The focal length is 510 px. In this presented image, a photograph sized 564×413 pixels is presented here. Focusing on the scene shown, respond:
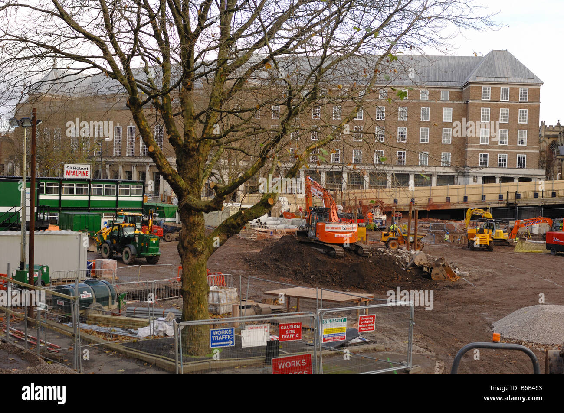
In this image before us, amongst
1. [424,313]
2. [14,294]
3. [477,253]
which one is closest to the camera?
[14,294]

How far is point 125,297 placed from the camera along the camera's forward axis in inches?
703

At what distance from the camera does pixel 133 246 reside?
29.1 m

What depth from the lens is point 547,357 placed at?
24.3 ft

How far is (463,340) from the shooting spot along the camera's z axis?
15.6 metres

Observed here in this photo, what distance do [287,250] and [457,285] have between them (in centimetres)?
952

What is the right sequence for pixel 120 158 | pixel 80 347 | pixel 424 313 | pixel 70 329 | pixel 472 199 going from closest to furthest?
pixel 80 347 < pixel 70 329 < pixel 424 313 < pixel 472 199 < pixel 120 158

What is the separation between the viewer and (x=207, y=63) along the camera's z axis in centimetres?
1117

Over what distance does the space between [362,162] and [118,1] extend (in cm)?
584

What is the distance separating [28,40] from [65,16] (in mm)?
842

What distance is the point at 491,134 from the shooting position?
67.4 meters

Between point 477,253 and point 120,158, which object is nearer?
point 477,253

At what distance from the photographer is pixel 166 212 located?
48938 millimetres

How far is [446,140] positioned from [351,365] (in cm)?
6355

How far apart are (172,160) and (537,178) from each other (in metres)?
49.2

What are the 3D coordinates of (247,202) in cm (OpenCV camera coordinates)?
(-369, -41, 5347)

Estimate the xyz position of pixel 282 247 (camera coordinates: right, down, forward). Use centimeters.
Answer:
(1, 245, 3009)

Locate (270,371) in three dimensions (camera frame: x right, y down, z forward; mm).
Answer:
(-244, 3382, 10359)

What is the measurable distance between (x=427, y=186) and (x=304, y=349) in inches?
2151

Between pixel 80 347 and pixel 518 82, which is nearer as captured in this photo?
pixel 80 347

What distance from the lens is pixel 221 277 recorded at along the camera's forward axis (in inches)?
790

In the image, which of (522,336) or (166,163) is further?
(522,336)

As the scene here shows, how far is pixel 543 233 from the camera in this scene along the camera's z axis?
48.5 meters
